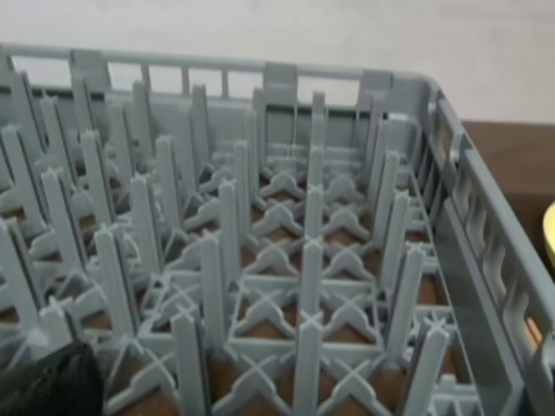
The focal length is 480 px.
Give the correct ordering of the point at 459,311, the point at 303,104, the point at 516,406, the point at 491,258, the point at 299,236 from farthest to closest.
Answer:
1. the point at 303,104
2. the point at 299,236
3. the point at 459,311
4. the point at 491,258
5. the point at 516,406

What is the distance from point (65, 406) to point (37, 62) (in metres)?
0.526

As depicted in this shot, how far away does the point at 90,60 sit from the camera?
1.593 feet

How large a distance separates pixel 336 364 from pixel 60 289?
0.617 feet

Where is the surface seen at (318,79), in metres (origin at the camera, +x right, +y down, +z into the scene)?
(0.042, -0.128, 0.471)

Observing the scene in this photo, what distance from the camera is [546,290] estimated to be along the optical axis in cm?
20.5

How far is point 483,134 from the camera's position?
0.577 metres

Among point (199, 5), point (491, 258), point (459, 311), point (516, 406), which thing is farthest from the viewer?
point (199, 5)

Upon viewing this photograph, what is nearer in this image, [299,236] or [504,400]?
[504,400]

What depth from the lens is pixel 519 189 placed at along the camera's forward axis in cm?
46.8

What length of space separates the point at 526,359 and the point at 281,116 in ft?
1.088

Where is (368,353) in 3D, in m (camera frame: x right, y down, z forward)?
(0.055, 0.087, 0.283)

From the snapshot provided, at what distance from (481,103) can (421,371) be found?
19.13 inches

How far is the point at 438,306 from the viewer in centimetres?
30.7

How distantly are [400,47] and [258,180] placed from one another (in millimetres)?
265

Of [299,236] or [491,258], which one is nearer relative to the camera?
[491,258]

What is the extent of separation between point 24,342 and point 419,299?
253 mm

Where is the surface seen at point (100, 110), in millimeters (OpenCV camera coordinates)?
(-181, -101, 507)

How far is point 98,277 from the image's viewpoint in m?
0.340

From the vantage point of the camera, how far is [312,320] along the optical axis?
19.9 centimetres

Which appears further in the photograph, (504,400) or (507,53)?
(507,53)

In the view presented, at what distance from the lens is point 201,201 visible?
424 mm

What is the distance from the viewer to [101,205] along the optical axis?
37.6cm
